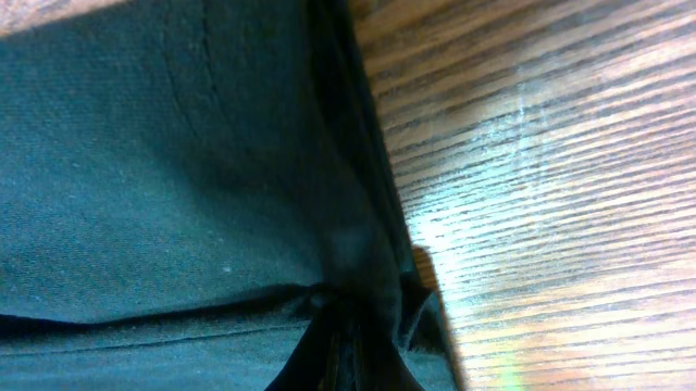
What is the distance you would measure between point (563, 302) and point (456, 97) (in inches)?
3.00

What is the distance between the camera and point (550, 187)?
7.5 centimetres

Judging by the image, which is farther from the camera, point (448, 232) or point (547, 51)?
point (448, 232)

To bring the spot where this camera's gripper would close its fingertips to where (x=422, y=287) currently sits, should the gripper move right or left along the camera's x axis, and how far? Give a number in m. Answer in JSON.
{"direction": "right", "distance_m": 0.023}

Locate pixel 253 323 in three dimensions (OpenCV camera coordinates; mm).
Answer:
(-28, 40, 110)

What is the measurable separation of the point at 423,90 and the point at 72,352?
161 millimetres

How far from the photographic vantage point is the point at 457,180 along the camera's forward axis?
7.7 centimetres

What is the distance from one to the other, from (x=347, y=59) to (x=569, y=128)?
0.143ft

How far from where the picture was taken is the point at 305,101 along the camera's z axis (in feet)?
0.22

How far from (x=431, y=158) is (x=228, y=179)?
4.5 cm

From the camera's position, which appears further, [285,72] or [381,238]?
[381,238]

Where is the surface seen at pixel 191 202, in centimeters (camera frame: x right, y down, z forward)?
(-3.6, 0.2, 8.3)

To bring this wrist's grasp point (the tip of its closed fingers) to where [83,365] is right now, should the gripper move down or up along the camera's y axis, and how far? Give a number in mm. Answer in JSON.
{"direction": "down", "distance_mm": 37}

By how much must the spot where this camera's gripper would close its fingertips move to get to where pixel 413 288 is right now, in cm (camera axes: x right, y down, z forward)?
(2.0, -0.7, 0.8)

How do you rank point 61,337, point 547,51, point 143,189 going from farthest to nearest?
point 61,337 → point 143,189 → point 547,51

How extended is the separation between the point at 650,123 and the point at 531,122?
21 mm

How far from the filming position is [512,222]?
0.08 m

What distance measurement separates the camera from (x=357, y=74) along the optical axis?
0.207 ft

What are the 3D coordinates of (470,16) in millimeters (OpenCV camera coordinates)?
(20, -28, 55)

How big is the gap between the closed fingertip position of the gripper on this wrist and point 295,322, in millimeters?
19

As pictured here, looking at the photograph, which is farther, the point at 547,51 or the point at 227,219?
the point at 227,219

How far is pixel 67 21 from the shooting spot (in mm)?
61

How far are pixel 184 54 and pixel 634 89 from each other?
0.259 feet

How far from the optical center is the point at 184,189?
81 millimetres

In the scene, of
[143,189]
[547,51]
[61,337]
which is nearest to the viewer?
[547,51]

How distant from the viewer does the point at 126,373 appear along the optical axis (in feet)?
0.49

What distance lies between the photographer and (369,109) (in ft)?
0.22
